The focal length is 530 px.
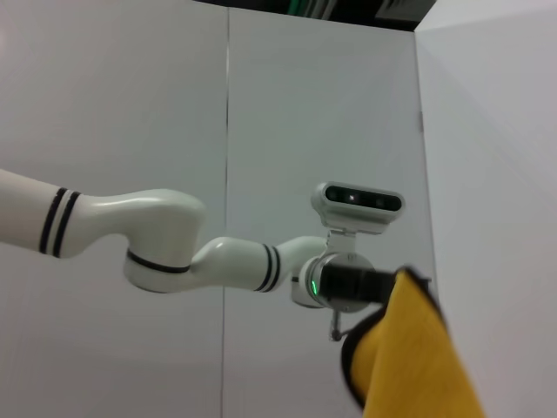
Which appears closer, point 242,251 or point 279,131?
point 242,251

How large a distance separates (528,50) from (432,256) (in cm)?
38.5

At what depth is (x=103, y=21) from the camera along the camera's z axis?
0.958 m

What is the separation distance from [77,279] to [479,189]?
674mm

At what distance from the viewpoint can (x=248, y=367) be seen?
0.859m

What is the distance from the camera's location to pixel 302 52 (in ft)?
3.383

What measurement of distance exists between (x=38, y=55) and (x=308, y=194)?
1.724ft

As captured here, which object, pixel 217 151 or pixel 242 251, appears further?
pixel 217 151

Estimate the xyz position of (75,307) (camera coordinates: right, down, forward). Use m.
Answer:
(-0.325, 0.151, 0.826)

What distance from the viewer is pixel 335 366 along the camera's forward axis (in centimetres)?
88.7

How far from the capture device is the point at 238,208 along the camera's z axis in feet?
3.030

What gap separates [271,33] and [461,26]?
354 mm

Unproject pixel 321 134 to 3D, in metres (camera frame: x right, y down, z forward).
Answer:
(0.071, -0.144, 0.996)

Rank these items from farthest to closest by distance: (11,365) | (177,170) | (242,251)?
(177,170) → (11,365) → (242,251)

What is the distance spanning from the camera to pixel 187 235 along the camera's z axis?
56.5cm

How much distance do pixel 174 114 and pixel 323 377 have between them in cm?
52.3

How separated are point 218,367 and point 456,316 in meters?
0.418

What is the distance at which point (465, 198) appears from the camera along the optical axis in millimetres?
928

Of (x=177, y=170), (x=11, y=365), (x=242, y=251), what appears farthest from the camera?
(x=177, y=170)

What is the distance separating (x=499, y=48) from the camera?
87.7cm

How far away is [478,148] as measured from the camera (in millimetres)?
906

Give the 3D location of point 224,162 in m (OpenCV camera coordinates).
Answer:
(-0.106, -0.086, 0.940)

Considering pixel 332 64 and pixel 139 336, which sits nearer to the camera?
pixel 139 336
